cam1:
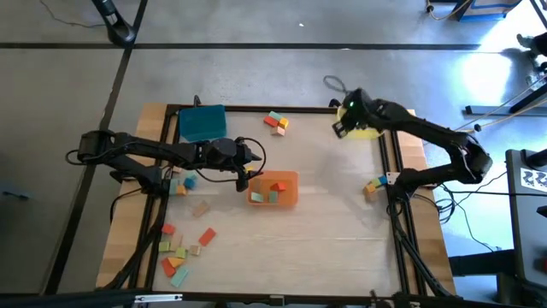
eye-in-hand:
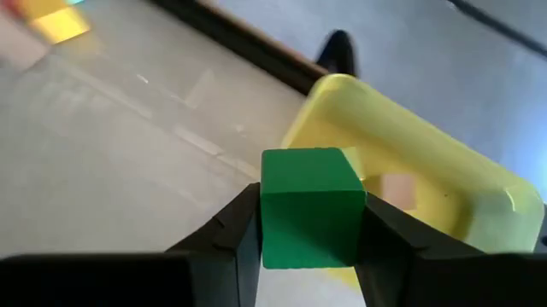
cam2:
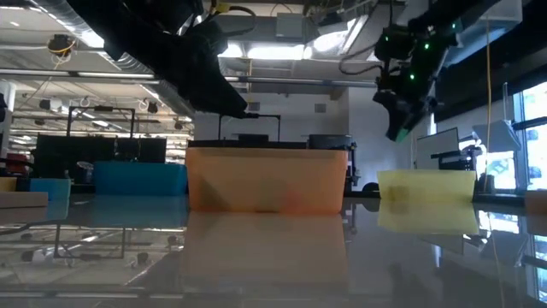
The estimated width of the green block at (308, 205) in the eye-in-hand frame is 31 millimeters.
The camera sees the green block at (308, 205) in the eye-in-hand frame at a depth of 82 millimeters.
